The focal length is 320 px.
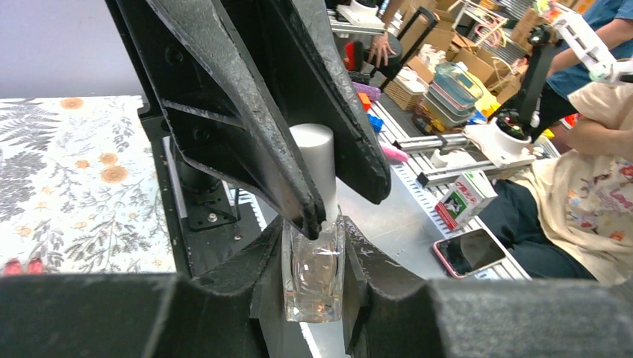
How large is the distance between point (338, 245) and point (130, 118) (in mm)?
674

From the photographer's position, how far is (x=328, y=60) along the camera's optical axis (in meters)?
0.092

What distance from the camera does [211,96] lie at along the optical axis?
11.2 centimetres

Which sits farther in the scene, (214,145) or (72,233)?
(72,233)

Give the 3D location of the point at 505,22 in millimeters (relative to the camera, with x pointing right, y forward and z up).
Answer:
(2012, 3401, 1721)

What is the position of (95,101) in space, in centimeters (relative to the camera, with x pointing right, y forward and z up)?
(-45.4, 64.9, 16.6)

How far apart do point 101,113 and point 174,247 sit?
348 mm

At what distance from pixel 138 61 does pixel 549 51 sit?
0.919 m

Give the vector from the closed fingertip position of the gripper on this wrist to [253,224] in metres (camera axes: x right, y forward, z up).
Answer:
(-0.107, 0.392, -0.052)

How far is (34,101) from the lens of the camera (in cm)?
60.6

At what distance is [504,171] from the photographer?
84.9cm

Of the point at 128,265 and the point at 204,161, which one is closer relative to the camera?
the point at 204,161

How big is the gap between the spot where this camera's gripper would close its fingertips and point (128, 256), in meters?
0.416

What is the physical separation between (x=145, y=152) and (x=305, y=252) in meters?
0.584

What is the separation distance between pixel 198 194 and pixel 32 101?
1.271 ft

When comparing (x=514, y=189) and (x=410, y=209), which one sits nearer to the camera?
(x=410, y=209)

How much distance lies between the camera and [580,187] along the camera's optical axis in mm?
838

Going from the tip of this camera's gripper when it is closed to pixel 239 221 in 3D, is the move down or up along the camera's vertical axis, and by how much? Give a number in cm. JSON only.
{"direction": "down", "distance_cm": 4.7}

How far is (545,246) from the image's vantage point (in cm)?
77.6

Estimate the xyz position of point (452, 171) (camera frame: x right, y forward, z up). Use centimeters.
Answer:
(32.2, 76.5, 2.5)

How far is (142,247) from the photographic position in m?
0.468

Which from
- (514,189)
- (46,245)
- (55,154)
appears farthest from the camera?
(514,189)

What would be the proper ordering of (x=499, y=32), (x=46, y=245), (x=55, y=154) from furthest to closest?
(x=499, y=32)
(x=55, y=154)
(x=46, y=245)

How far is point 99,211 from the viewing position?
0.489m

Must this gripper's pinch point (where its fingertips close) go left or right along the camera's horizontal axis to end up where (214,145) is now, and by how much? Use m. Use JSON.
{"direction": "left", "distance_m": 0.039}

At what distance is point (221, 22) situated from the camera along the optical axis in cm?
8.7

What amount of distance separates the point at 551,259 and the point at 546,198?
7.53 inches
